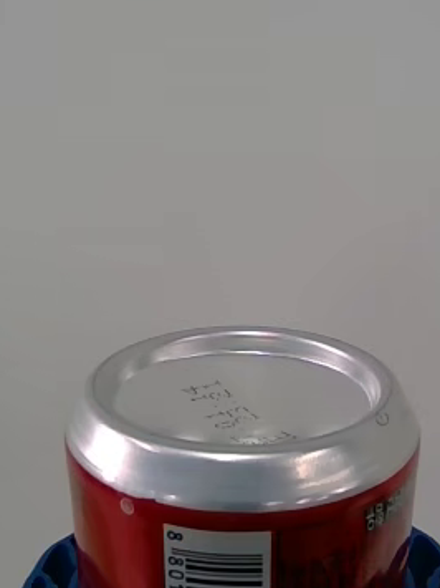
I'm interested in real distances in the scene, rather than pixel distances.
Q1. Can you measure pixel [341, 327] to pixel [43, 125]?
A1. Best guess: 5.1 inches.

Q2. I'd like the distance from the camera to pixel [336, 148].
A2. Roughly 8.3 inches.

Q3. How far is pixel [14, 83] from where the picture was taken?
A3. Roughly 9.4 inches from the viewpoint.

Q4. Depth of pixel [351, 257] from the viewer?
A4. The depth is 8.6 inches.

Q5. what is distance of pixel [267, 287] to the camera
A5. About 9.0 inches.

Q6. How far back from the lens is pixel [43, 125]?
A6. Depth: 9.4 inches.

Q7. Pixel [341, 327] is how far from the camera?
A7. I'd say 8.8 inches.

